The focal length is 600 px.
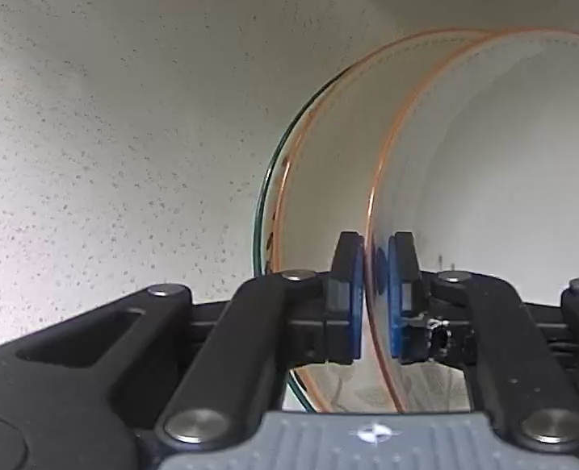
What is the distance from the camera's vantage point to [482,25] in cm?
27.7

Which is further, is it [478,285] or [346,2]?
[346,2]

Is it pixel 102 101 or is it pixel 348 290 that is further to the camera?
pixel 102 101

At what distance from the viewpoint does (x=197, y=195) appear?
22.5 centimetres

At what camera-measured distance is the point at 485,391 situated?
0.237 ft

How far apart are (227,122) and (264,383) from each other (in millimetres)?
170

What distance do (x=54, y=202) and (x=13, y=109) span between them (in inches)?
1.54

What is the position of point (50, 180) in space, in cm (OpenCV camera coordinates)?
(-8.7, -1.6, 20.9)

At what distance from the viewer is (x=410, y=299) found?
11.2cm

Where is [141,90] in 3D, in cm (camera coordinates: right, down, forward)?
(-5.8, -5.3, 22.4)

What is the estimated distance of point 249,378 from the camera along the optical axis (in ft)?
0.250

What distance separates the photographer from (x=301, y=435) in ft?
0.213

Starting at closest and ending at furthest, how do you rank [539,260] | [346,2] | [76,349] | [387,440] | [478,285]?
[387,440], [76,349], [478,285], [539,260], [346,2]

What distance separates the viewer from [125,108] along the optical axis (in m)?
0.222

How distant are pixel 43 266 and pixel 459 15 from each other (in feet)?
0.722

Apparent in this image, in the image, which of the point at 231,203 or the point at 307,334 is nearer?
the point at 307,334

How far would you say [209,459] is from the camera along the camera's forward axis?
6.2 cm

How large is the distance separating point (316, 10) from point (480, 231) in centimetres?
12.3

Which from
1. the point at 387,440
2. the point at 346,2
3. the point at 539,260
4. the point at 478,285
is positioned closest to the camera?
the point at 387,440

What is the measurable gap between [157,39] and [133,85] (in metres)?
0.022

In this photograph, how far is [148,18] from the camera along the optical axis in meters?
0.229

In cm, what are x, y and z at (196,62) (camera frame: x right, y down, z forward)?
(-3.8, -6.7, 23.3)

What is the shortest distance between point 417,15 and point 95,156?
0.161 m
